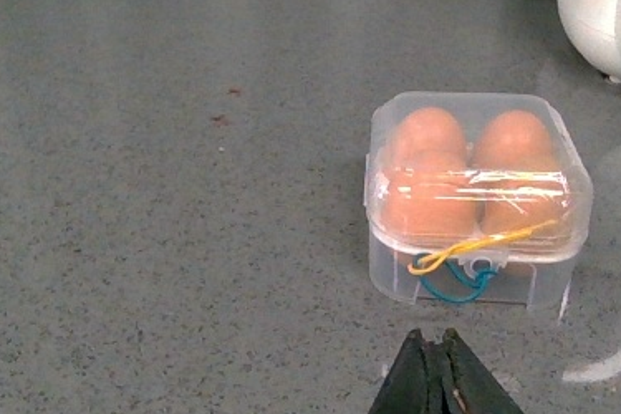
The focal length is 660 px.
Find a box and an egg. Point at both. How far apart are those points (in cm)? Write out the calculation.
Box: pixel (476, 179), depth ≈ 29.1 cm
Egg: pixel (517, 138), depth ≈ 32.4 cm
Offset in the image plane ≈ 3.4 cm
Depth offset = 32.4 - 29.1 = 3.3 cm
Distance = √(offset in the image plane² + depth offset²) = √(3.4² + 3.3²) = 4.7 cm
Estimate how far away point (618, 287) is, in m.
0.326
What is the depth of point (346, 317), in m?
0.297
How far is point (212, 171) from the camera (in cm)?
39.5
